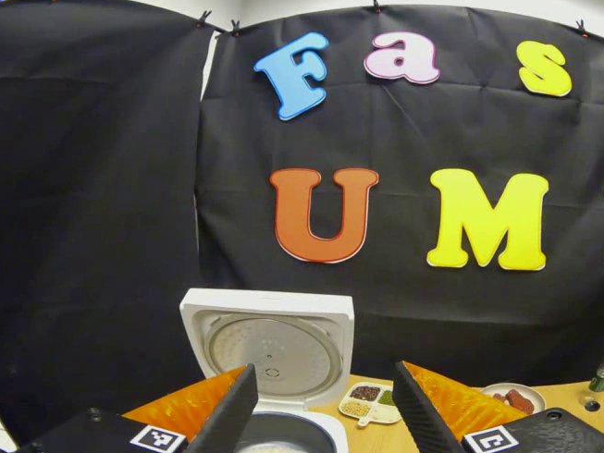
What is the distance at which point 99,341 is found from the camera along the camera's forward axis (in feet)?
2.02

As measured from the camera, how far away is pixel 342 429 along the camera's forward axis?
1.119ft

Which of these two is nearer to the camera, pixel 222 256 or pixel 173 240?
pixel 173 240

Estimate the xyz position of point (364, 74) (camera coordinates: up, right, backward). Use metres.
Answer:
(0.514, 0.169, -0.750)

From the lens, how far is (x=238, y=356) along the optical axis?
0.37 m

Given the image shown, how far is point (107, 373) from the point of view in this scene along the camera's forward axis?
0.61 metres

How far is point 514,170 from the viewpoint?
23.61 inches

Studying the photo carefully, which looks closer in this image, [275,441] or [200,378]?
[275,441]

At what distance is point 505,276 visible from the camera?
613 millimetres

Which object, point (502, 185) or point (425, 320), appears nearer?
point (502, 185)

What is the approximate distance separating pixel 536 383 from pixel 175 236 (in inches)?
46.98

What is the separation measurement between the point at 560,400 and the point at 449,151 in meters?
0.81

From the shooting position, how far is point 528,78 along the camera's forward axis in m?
0.54

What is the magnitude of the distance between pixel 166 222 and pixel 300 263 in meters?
0.42

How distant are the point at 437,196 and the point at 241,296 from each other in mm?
578

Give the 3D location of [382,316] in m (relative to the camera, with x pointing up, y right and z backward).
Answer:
(-0.276, 0.213, -0.738)

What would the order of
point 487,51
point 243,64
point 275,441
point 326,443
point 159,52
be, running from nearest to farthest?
point 326,443
point 275,441
point 487,51
point 159,52
point 243,64

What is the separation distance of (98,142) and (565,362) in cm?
147.8

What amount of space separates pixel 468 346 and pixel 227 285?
759mm

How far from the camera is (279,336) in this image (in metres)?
0.35

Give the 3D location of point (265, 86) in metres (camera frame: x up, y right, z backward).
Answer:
(0.522, -0.131, -0.867)

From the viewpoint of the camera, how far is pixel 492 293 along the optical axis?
0.63 m

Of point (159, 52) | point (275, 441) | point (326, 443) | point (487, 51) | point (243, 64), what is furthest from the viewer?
point (243, 64)
